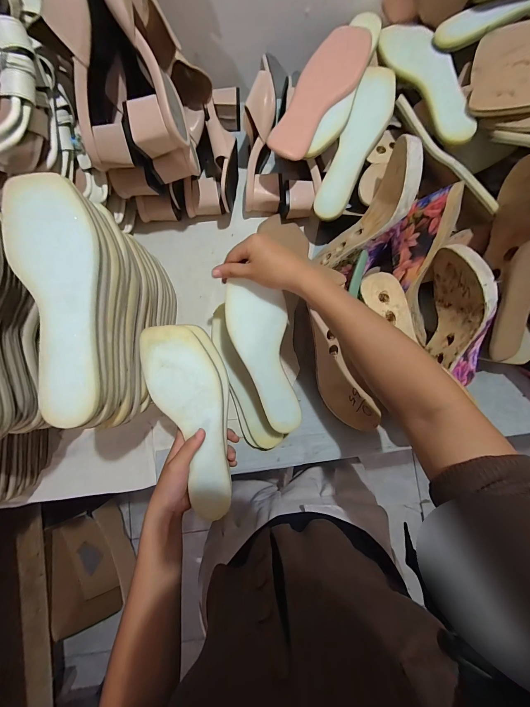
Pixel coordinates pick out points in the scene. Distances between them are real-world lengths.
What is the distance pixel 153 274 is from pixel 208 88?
0.300m

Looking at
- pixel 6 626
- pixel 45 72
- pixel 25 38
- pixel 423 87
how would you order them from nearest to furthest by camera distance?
pixel 25 38 < pixel 45 72 < pixel 423 87 < pixel 6 626

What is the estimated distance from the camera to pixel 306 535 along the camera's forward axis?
0.331 metres

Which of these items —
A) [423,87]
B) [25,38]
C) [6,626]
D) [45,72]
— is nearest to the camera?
[25,38]

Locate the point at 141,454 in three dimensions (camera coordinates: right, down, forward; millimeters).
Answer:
(-203, 165, 464)

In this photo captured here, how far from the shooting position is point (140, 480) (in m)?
0.461

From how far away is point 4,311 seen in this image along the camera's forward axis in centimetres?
31.0

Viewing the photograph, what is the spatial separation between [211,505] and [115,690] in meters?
0.173

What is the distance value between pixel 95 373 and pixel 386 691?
30.5cm

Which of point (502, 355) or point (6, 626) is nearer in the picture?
point (502, 355)

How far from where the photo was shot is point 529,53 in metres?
0.365

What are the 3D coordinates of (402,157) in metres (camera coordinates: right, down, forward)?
(0.176, -0.250, 0.361)

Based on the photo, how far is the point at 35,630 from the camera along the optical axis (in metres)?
0.898

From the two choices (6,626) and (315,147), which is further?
(6,626)

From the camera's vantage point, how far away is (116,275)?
0.301m

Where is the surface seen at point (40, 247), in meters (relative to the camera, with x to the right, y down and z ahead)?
(-0.210, -0.099, 0.264)

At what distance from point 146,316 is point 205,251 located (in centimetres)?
20.5

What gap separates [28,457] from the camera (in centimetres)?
42.1

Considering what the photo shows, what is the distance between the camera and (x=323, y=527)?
0.353 meters

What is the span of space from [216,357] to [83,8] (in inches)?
15.41

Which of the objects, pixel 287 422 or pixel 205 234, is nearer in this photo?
pixel 287 422

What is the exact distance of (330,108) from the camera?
0.432m

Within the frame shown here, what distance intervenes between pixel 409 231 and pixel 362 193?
0.098 metres
